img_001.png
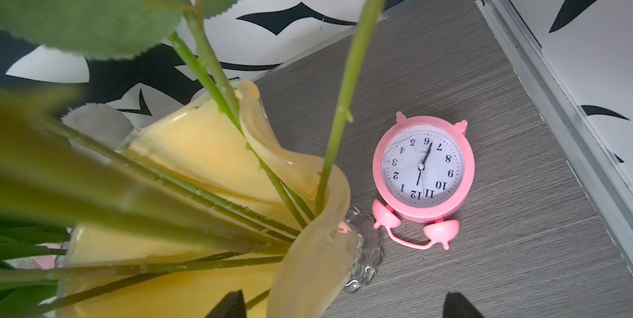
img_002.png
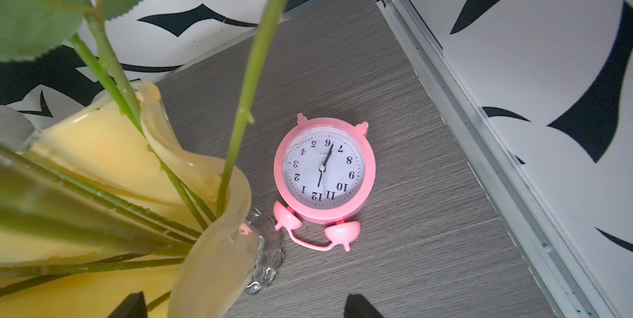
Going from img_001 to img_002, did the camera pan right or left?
right
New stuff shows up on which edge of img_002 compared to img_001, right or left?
right
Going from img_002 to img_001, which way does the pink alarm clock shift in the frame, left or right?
right
